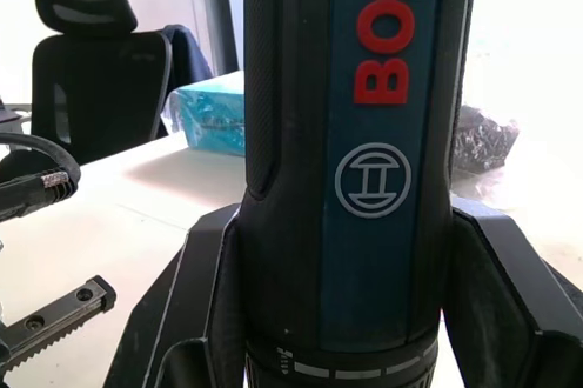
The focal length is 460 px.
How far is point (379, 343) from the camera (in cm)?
7.6
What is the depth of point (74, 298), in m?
0.175
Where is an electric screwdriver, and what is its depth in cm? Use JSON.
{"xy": [357, 9], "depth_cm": 6.1}
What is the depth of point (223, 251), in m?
0.075
